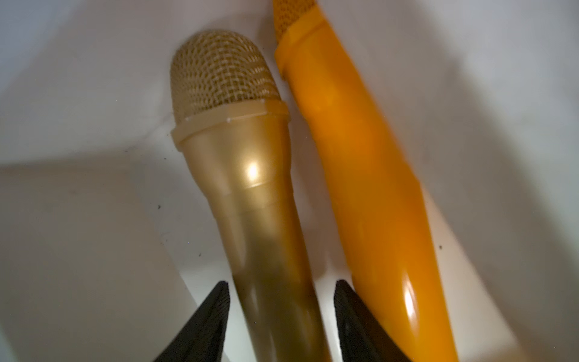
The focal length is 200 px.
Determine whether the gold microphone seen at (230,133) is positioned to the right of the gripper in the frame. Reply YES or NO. NO
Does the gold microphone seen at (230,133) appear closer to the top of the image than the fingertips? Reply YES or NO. YES.
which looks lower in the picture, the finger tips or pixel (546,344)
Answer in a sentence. In the picture, pixel (546,344) appears lower than the finger tips.
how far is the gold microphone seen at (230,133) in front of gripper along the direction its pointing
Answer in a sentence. The forward offset of the gold microphone seen at (230,133) from the gripper's fingertips along the gripper's axis is 0.006 m.
